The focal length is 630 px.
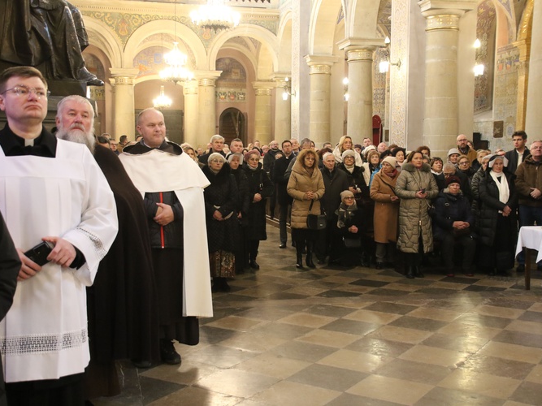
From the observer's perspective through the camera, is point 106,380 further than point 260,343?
No

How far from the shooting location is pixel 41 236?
2.66m

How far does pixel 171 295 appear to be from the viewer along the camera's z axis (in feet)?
14.3

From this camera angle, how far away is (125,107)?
73.0ft

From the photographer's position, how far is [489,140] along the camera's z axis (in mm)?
20073

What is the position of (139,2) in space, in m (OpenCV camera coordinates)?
(-4.50, -6.85, 21.38)

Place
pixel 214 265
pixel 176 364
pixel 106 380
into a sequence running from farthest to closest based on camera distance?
pixel 214 265 → pixel 176 364 → pixel 106 380

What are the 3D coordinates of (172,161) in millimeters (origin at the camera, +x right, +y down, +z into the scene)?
(-702, -293, 4461)

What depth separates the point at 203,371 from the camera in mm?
4294

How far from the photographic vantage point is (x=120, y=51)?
21642 mm

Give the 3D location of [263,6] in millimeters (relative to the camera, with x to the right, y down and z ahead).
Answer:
(-259, -6937, 22124)

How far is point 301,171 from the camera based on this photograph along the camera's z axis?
817 cm

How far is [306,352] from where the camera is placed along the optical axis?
15.4 feet

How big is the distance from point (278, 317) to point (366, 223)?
10.6 feet

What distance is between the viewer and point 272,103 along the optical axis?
1062 inches

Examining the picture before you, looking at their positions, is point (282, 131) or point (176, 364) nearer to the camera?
point (176, 364)

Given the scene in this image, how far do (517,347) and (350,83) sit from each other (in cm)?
1086

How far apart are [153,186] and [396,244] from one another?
4533 mm

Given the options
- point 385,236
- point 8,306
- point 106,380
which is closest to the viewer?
point 8,306

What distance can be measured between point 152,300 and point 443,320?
2884 mm

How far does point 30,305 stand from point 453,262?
6563 millimetres

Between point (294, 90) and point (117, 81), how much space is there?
7.09 meters
